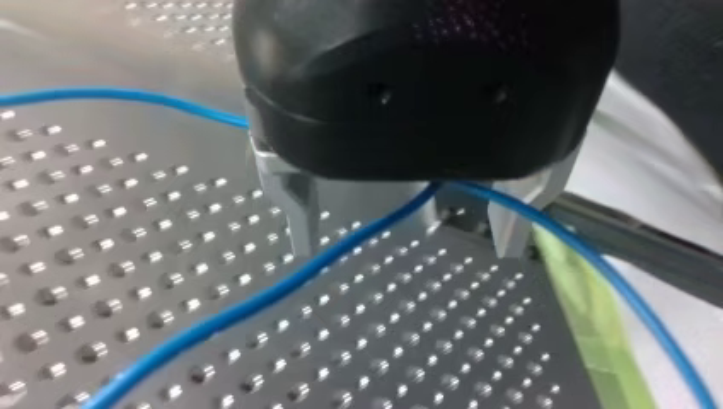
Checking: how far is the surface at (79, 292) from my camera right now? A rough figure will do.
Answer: around 204 mm
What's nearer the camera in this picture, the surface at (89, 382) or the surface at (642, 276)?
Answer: the surface at (89, 382)
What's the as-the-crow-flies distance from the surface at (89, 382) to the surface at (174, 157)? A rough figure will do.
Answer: around 128 mm
